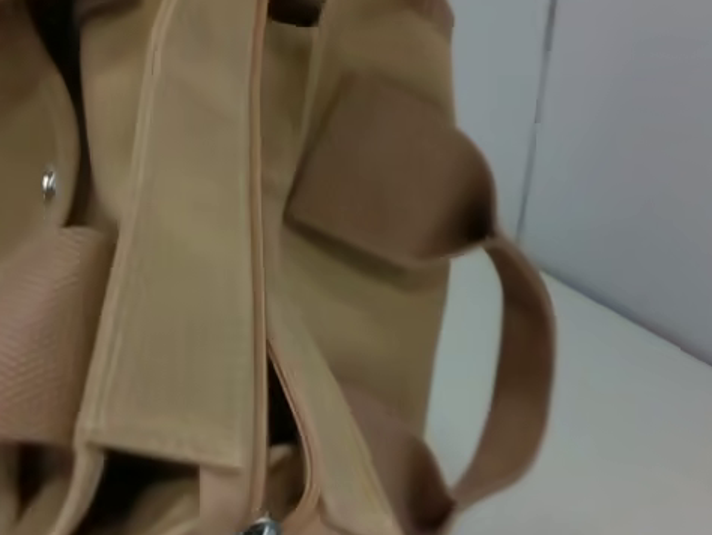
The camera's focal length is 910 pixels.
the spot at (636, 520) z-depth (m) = 0.46
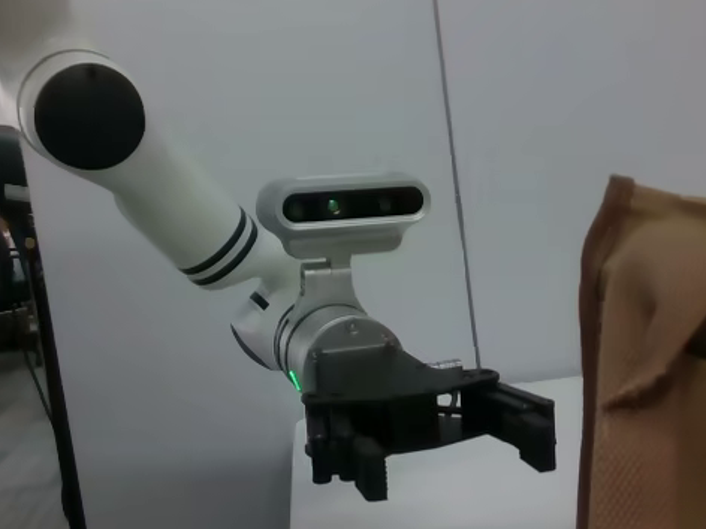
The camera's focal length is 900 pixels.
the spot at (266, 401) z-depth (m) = 0.88
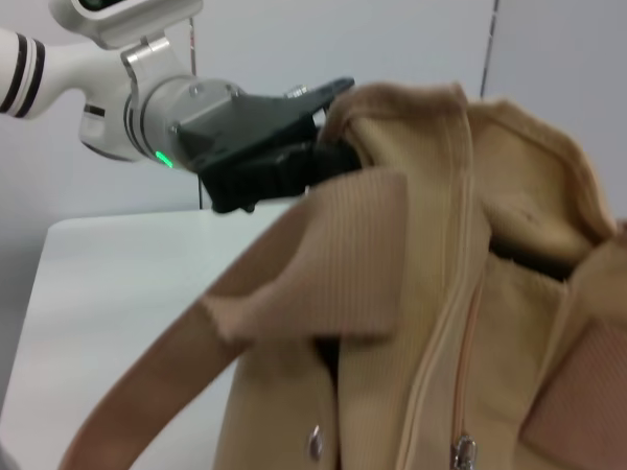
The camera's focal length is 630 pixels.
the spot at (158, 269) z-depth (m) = 0.71
